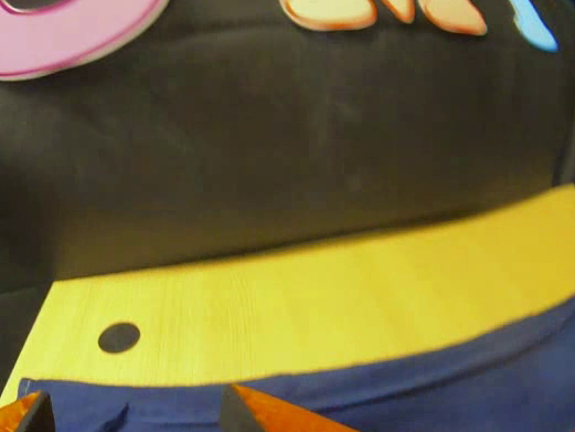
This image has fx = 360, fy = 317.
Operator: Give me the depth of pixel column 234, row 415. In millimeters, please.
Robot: The camera is 120 millimeters from pixel column 234, row 415.
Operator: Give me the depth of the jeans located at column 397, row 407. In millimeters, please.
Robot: Maybe 212 millimeters.
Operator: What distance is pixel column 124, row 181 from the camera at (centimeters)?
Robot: Close to 31.4 centimeters.
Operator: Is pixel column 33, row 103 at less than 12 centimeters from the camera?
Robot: no
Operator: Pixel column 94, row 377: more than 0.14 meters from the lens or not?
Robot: yes
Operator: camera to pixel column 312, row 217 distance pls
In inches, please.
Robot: 15.6 inches, roughly.
